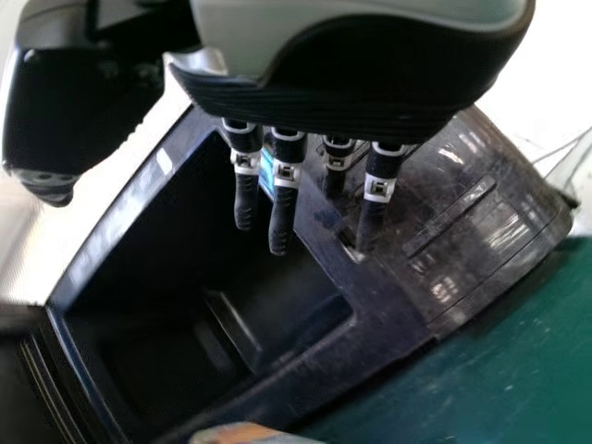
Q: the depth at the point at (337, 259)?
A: about 21.0 cm
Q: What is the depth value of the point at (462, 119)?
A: about 16.3 cm
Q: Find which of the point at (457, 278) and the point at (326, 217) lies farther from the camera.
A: the point at (326, 217)
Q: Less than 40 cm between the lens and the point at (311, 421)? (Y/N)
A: Y
